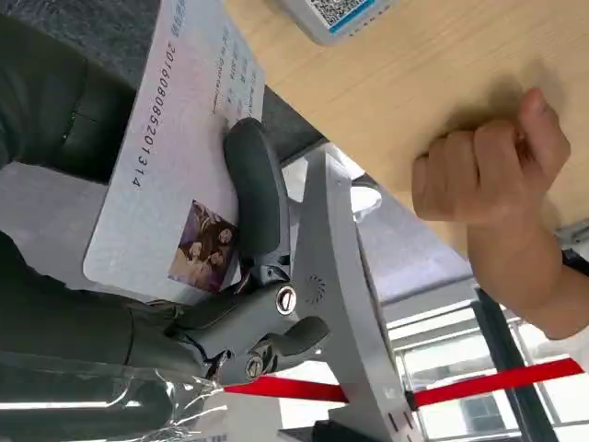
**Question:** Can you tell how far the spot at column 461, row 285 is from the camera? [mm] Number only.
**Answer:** 3522

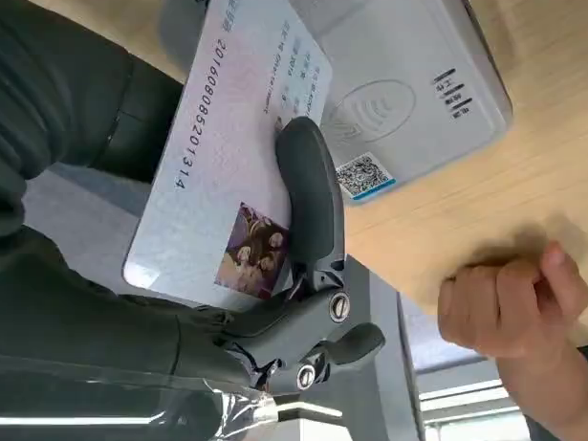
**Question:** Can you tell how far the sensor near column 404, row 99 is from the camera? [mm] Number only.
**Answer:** 142

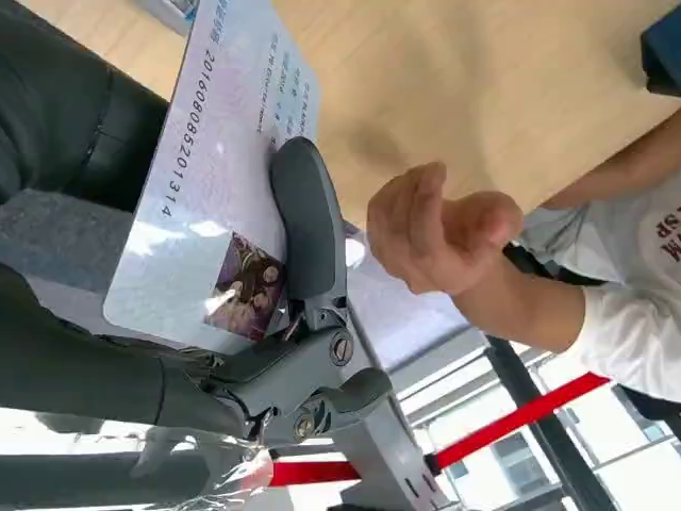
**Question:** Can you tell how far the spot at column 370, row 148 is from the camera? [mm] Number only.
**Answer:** 364

